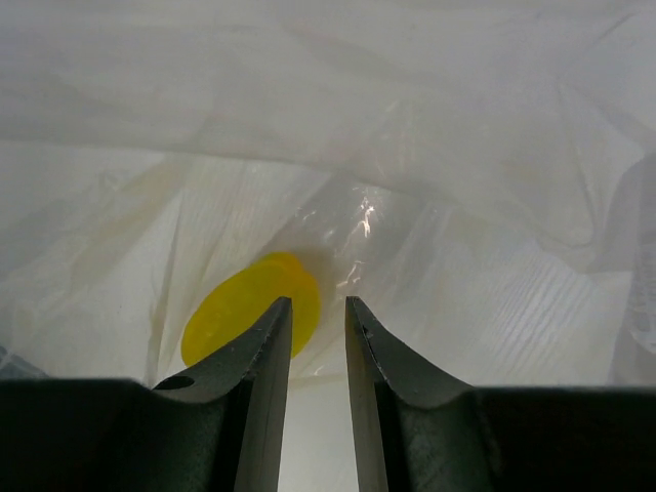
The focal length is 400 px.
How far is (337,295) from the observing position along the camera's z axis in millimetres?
244

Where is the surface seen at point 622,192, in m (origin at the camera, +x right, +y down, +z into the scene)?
(0.152, -0.029, 0.204)

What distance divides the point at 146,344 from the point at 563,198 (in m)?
0.28

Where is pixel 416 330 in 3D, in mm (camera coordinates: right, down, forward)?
(52, 48, 236)

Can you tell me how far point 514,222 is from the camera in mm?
217

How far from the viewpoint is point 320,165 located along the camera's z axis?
0.779 ft

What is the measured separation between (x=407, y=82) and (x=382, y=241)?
8.9 cm

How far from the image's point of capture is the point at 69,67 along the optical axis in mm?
267

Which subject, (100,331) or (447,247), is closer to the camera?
(447,247)

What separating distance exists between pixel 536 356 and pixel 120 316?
271mm

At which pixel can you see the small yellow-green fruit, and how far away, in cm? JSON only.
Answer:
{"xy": [246, 308], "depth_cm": 23.1}

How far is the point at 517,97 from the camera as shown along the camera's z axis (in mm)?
210

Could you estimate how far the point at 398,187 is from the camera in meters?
0.23

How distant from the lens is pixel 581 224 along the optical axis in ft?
0.69

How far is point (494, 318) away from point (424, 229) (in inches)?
2.51

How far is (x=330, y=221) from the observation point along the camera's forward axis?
24.0 cm

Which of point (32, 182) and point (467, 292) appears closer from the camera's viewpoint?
point (467, 292)

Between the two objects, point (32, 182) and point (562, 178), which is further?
point (32, 182)
